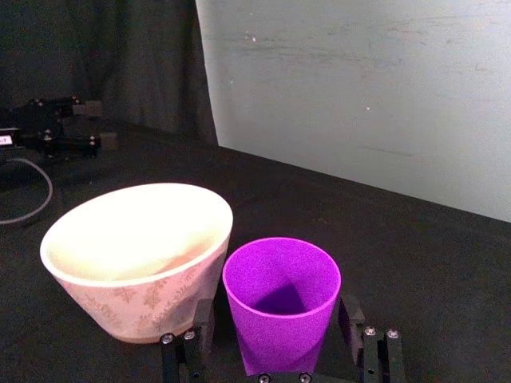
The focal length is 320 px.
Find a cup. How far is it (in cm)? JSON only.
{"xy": [281, 281], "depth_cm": 20.6}
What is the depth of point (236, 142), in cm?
98.1
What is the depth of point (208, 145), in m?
0.611
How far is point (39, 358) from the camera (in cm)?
22.7
